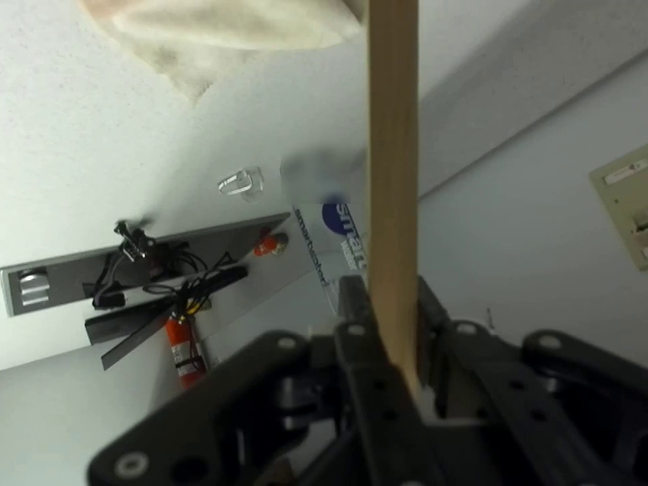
> Checking: how far is the handle at column 391, row 169 from my camera right now, in inches? Roughly is fine. Use a full sentence.
The handle at column 391, row 169 has a depth from the camera of 5 inches.
> By how much does the camera's distance to the spot at pixel column 290, row 312 exceed its distance to the spot at pixel column 326, row 232, in inches? Roughly is fine. Use a full sentence.
Depth-wise, the spot at pixel column 290, row 312 exceeds the spot at pixel column 326, row 232 by 15 inches.
> Out of the spot at pixel column 42, row 397 and the spot at pixel column 64, row 108, which one is the farther away? Use a full sentence.
Checking the spot at pixel column 42, row 397 against the spot at pixel column 64, row 108, the farther from the camera turns out to be the spot at pixel column 42, row 397.
